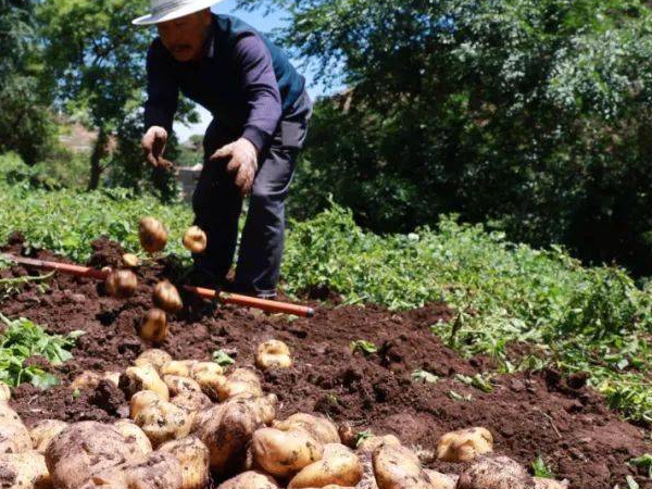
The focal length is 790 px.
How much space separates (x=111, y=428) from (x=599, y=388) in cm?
246

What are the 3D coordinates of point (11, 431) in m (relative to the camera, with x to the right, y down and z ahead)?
(-1.00, 0.60, 2.43)

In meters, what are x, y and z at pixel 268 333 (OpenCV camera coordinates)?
(-0.31, 0.47, 4.22)

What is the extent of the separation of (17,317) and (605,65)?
10.2 metres

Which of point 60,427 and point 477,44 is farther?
point 477,44

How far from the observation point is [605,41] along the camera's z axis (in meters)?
12.1

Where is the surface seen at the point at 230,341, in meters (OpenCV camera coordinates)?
(-0.49, 0.50, 4.04)

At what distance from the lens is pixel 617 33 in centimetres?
1214

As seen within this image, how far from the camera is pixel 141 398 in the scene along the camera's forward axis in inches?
107

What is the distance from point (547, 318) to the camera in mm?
5104

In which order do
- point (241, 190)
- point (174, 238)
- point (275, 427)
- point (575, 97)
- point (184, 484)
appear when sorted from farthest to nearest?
point (575, 97) > point (174, 238) > point (241, 190) > point (275, 427) > point (184, 484)

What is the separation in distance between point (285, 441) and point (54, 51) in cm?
2522

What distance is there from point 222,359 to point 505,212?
10.3 metres

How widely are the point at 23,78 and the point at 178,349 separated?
2727cm

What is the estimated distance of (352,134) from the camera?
552 inches

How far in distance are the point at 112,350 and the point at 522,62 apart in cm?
1010

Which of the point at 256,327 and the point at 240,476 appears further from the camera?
the point at 256,327

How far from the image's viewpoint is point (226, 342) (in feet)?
13.2

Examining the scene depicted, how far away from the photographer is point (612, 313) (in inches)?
187

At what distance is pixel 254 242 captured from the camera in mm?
4864

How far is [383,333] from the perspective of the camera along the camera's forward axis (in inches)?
172

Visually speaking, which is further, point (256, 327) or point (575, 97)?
point (575, 97)

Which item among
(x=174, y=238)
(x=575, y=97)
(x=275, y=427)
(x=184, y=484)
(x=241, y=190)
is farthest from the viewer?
(x=575, y=97)
